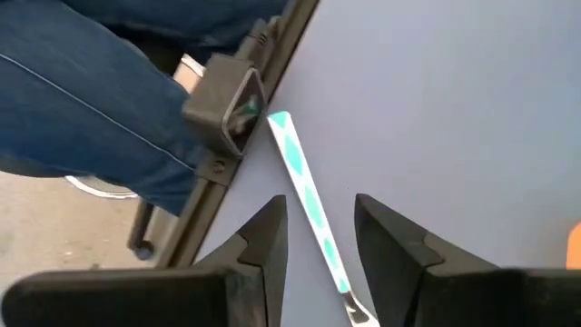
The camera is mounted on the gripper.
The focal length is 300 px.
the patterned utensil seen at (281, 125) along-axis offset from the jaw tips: 4.3 in
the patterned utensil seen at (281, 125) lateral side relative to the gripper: left
